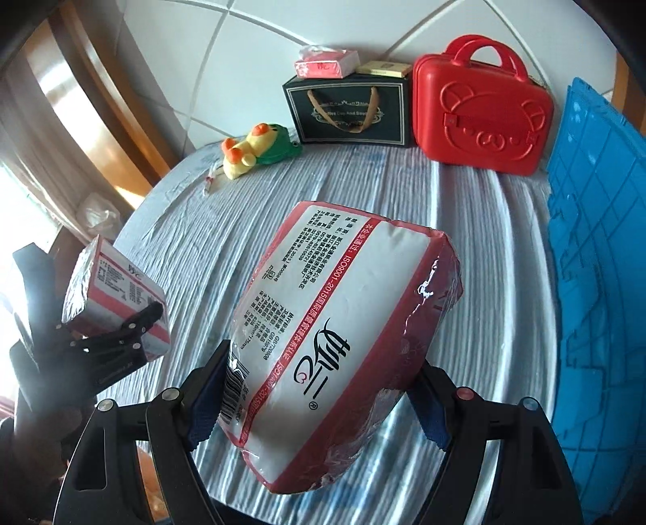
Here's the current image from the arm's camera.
Estimate the camera's range to pixel (525, 292). [centimeters] Roughly is fine. Leave out the unit.
Answer:
30
closest to cam between pixel (394, 234) and pixel (405, 183)?
Answer:
pixel (394, 234)
Given pixel (308, 431) and pixel (212, 351), return the one closer to the camera.
Answer:
pixel (308, 431)
